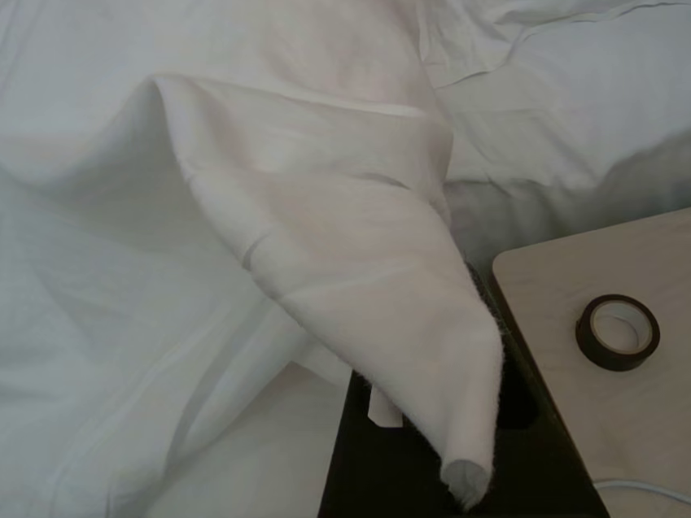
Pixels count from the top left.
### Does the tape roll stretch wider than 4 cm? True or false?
True.

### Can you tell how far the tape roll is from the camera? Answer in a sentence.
The tape roll is at a depth of 37.5 cm.

